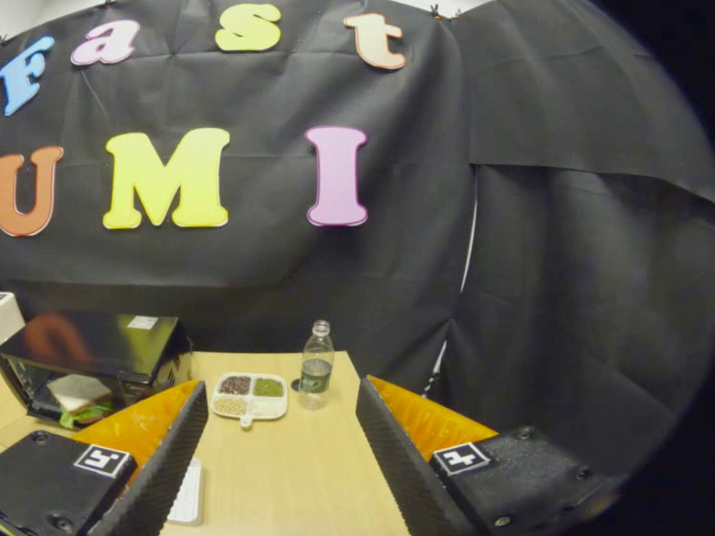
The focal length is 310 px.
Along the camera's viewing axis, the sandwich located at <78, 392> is 34.0 centimeters out.
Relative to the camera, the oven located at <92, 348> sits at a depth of 33.4 centimeters.
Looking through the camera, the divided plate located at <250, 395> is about 55.2 centimeters away.
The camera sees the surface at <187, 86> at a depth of 57.4 centimeters.
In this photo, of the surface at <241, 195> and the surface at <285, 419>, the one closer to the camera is the surface at <285, 419>.
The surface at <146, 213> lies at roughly 62.9 centimeters from the camera.
